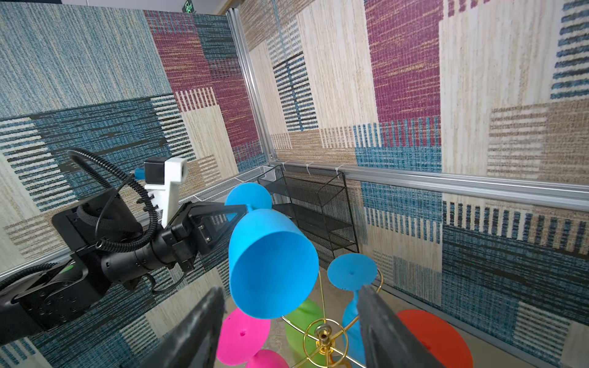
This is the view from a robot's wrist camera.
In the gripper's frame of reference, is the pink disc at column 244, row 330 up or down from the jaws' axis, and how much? down 20.5 centimeters
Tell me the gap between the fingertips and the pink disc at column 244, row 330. 23.7 centimeters
